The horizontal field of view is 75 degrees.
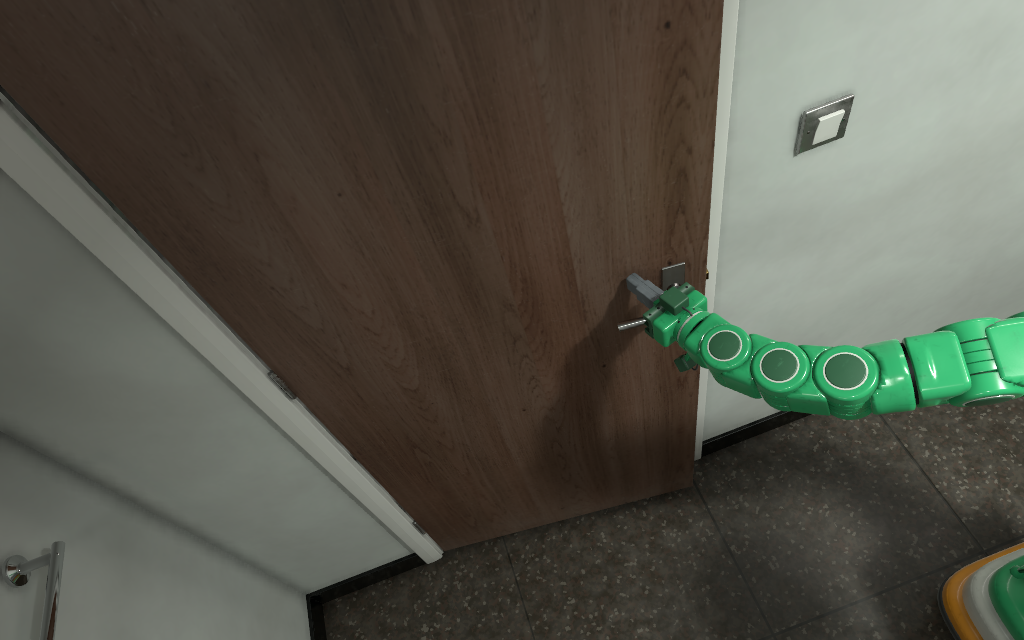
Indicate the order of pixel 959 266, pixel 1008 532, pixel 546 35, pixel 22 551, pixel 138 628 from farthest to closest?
pixel 1008 532, pixel 959 266, pixel 138 628, pixel 22 551, pixel 546 35

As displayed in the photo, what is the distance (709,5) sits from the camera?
0.769 meters

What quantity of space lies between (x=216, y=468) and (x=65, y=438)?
0.278 meters

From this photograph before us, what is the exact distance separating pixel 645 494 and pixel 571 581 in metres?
0.331

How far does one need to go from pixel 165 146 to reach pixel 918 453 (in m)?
2.044

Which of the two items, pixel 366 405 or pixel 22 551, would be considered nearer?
pixel 22 551

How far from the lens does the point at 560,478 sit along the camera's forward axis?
175.7 cm

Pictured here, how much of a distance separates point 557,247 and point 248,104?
1.606ft

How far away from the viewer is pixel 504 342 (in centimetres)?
122.1

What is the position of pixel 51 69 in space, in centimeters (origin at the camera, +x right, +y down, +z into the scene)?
(-47.7, -25.9, 68.5)

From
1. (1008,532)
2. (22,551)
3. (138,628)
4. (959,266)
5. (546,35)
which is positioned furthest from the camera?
(1008,532)

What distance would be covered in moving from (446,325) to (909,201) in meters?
0.980

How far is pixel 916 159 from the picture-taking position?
125.3 cm

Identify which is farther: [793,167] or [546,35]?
[793,167]

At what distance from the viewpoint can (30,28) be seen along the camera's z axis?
0.651 m

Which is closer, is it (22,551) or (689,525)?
(22,551)

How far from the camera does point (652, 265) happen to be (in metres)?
1.126

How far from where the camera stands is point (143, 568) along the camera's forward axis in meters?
1.281

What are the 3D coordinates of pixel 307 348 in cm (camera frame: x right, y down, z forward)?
(-34.7, 4.8, 112.5)

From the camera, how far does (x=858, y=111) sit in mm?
1106

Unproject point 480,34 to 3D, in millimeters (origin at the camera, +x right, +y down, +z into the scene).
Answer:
(-35, -321, 744)

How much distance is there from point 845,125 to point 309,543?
1.524 metres

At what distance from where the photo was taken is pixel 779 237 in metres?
1.310
